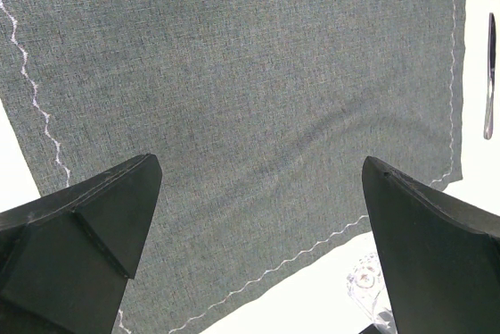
Query: Is the gripper lined up with the cloth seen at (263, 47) to within 4.6 cm?
A: Yes B: No
Result: B
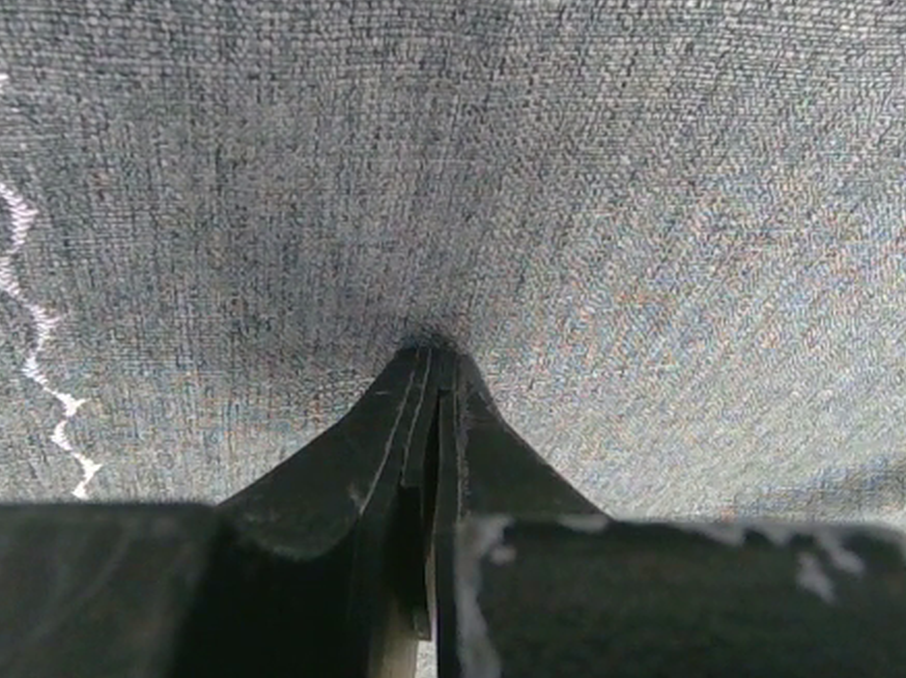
Query: Is the gripper lined up with the cloth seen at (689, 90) to within 2.8 cm?
A: No B: Yes
Result: A
